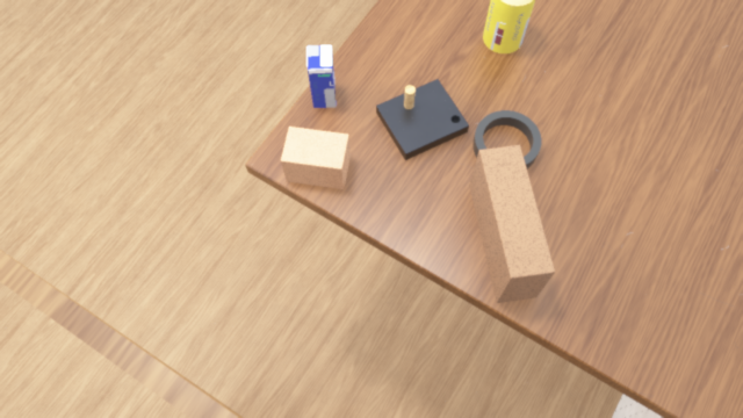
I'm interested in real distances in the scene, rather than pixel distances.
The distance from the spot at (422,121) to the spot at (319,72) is 6.8 inches.
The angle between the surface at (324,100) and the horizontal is 90 degrees.
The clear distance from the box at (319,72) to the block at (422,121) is 2.6 inches.
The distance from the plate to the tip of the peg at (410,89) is 1.6 inches.
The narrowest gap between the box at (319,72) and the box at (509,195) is 9.8 inches.
